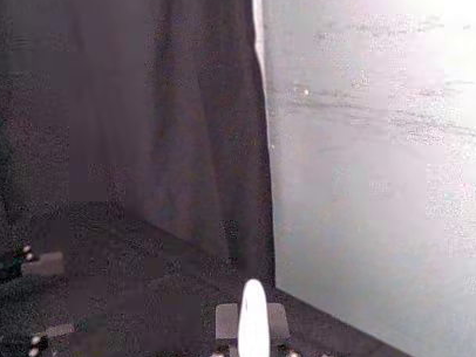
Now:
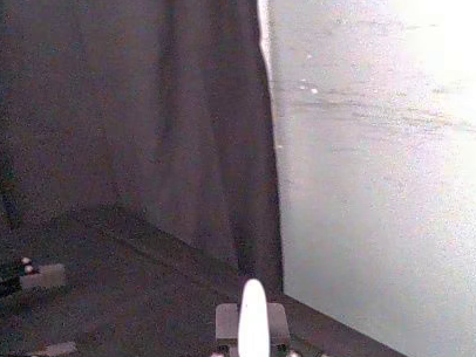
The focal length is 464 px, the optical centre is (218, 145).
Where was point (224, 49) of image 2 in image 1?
[220, 50]
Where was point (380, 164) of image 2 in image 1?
[370, 163]
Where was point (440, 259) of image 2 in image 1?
[426, 256]
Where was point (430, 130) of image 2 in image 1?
[420, 132]
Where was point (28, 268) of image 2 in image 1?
[29, 256]
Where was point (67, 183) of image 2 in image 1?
[64, 178]
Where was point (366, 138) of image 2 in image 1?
[357, 138]
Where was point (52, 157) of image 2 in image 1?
[49, 153]
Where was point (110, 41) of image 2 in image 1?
[109, 40]
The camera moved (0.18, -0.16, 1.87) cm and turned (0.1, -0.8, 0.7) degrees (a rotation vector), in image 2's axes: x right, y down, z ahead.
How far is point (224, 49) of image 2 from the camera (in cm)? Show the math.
Same point in image 1: (220, 50)
Lens distortion: small
Without the rotation = (220, 50) rotated by (-0.1, 0.8, -0.7) degrees = (225, 51)
Parallax in y = 51 − 49 = 2 px, too small to triangulate
Depth by eye ≈ 83.4 cm
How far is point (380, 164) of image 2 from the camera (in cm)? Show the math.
Same point in image 1: (370, 163)
Lens distortion: small
Without the rotation = (370, 163) rotated by (-0.1, 0.8, -0.7) degrees = (377, 162)
Parallax in x = 377 − 380 = -3 px, too small to triangulate
Depth by eye ≈ 73.7 cm
